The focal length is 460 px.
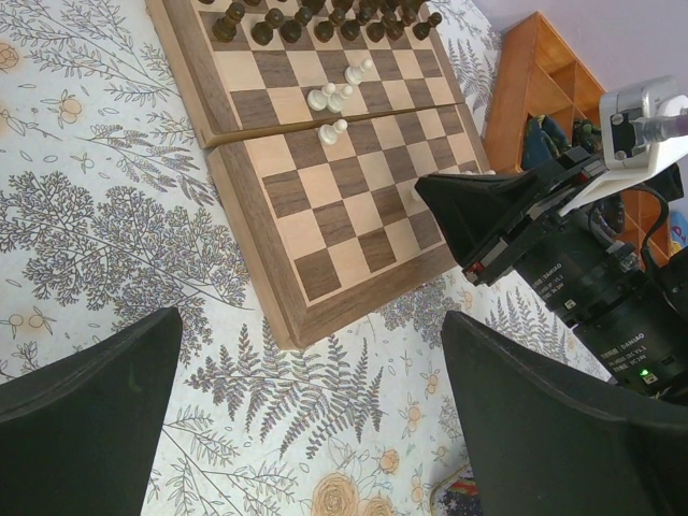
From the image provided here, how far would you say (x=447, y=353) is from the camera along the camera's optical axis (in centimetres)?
14.6

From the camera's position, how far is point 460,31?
1.830ft

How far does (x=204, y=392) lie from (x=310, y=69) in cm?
25.1

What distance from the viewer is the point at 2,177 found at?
240mm

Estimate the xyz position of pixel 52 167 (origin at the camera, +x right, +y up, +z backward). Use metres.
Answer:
(-0.168, 0.052, -0.257)

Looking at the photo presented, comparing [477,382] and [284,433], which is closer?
[477,382]

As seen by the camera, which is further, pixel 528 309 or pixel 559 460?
pixel 528 309

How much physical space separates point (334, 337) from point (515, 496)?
255mm

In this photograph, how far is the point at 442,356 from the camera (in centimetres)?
41.4

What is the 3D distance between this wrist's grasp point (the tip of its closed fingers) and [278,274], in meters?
0.157

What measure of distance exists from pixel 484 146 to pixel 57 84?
1.377 feet

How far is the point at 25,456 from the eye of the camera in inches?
2.66

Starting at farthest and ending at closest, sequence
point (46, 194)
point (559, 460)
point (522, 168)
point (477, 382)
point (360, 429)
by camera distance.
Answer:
1. point (522, 168)
2. point (360, 429)
3. point (46, 194)
4. point (477, 382)
5. point (559, 460)

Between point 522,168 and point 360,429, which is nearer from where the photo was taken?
point 360,429

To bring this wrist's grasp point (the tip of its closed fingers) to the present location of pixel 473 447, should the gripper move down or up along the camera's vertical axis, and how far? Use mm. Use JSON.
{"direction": "down", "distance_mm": 30}

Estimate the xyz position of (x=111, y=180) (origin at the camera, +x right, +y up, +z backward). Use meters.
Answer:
(-0.143, 0.048, -0.275)

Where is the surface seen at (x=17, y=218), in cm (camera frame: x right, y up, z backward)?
(-17.7, 2.1, -24.0)

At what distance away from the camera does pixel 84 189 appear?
26.5 centimetres

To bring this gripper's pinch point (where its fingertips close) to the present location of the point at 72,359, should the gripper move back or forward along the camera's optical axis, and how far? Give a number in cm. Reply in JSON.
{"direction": "back", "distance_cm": 5.2}

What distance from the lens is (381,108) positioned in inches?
15.68

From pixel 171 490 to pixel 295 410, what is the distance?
3.63 inches

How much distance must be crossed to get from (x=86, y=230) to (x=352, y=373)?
20.8 centimetres

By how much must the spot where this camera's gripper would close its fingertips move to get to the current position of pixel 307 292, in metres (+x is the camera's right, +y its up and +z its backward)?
(-0.015, -0.003, -0.165)

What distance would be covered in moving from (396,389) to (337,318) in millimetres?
94

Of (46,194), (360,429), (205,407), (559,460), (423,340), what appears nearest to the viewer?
(559,460)

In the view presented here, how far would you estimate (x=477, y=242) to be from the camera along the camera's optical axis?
343mm

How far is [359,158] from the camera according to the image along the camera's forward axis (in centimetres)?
37.0
